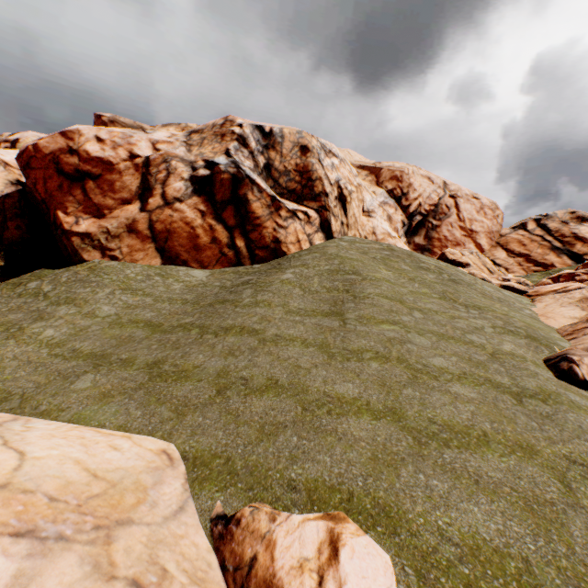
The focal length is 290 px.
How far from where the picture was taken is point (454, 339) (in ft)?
42.9

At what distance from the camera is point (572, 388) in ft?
34.8

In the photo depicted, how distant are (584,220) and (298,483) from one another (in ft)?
225

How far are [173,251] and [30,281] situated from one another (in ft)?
31.4

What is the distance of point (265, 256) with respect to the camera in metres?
26.0

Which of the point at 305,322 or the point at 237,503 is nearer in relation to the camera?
the point at 237,503

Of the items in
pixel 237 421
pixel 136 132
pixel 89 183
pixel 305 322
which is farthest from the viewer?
pixel 136 132

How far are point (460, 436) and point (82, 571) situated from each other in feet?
26.5

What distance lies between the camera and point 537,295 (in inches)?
1109

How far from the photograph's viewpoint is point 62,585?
12.6 feet

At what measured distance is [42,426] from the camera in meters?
6.64

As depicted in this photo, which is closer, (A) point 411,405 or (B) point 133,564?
(B) point 133,564

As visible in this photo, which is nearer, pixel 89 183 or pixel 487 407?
pixel 487 407

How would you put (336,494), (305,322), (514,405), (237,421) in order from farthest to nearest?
(305,322)
(514,405)
(237,421)
(336,494)

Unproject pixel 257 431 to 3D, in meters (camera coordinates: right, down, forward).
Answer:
(-0.99, 3.73, 7.99)

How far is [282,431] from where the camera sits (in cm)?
790

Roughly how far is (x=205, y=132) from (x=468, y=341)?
91.4 feet

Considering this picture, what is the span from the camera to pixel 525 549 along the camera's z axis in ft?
17.1

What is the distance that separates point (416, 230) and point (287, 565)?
52.0 m

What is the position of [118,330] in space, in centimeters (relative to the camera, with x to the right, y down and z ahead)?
(-908, 188, 1526)

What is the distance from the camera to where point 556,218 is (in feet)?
179

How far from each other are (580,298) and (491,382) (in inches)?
733

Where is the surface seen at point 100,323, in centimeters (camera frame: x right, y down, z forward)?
(-1051, 162, 1598)
